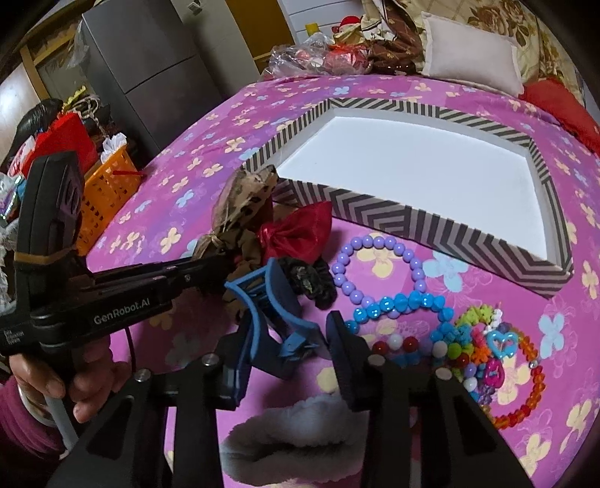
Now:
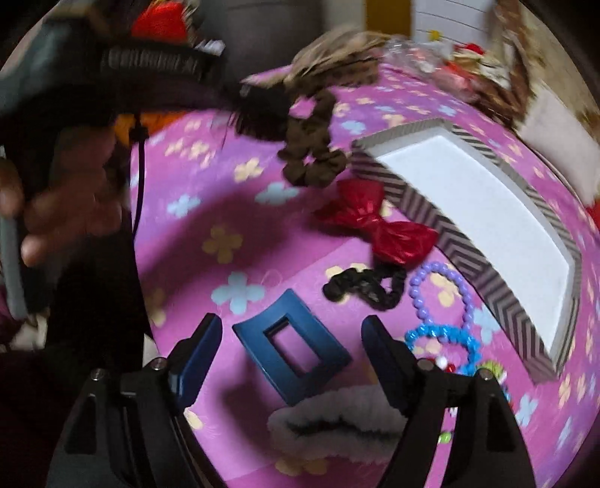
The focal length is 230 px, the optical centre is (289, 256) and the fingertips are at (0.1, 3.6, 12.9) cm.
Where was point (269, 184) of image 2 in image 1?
[186, 245]
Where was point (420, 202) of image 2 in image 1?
[310, 189]
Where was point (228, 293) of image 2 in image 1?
[176, 354]
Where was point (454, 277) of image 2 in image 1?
[383, 243]
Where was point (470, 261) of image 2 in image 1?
[389, 217]
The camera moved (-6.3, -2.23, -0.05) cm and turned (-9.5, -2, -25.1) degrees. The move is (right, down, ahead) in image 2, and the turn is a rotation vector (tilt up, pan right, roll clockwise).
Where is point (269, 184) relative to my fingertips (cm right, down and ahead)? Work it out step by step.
Same point in image 1: (186, 245)
Lens distortion: too large to triangulate
Depth by eye ≈ 24.9 cm
Right of the camera ≈ -2.3 cm
Down from the camera ≈ -8.2 cm
From the fingertips = (right, down, depth) - fingertips = (-2.3, -8.2, 24.9) - (0.1, 3.6, 12.9) = (-2.4, -11.8, 12.0) cm
Is that point where the fingertips would close? no
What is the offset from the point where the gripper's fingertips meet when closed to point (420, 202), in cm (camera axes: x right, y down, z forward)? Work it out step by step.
Same point in image 1: (310, 189)
Lens distortion: too large to triangulate
Depth by eye ≈ 17.5 cm
Right of the camera ≈ 11.6 cm
Down from the camera ≈ -4.8 cm
From the fingertips = (right, down, depth) - fingertips = (11.6, -4.8, 17.5) - (0.1, 3.6, 12.9) = (11.5, -8.4, 4.6) cm
Is that point where the fingertips would close? no
